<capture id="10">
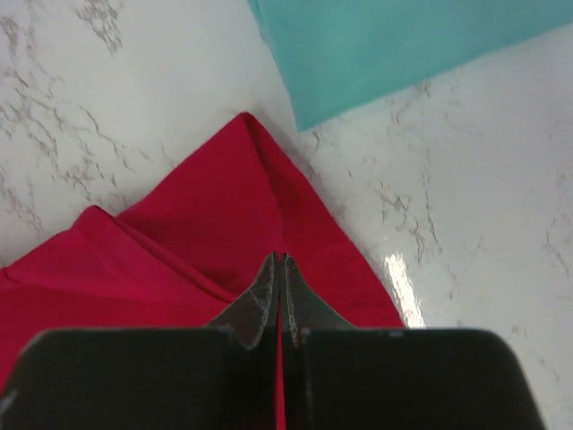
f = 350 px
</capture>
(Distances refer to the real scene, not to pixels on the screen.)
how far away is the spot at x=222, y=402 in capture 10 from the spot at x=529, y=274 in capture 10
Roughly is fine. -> about 23 centimetres
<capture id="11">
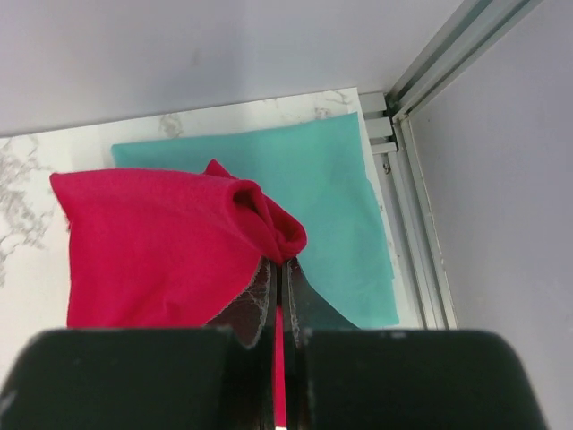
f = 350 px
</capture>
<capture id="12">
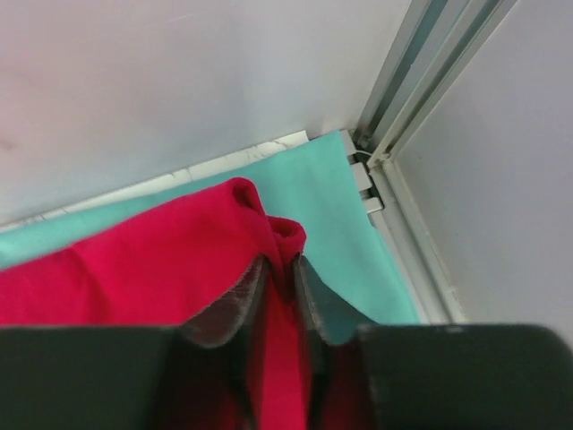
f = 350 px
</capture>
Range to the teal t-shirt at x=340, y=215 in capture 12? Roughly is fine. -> about 24 centimetres
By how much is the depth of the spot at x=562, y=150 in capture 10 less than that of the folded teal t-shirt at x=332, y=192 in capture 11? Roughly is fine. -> 14 centimetres
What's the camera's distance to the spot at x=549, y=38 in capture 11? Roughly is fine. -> about 22 centimetres
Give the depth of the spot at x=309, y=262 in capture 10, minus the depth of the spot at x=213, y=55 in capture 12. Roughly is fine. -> 6 centimetres
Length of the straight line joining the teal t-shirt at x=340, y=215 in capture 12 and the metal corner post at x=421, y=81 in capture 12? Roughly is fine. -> about 10 centimetres
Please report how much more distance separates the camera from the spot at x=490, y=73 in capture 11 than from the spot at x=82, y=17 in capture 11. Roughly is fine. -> about 7 centimetres
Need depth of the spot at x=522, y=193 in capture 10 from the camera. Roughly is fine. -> about 21 centimetres
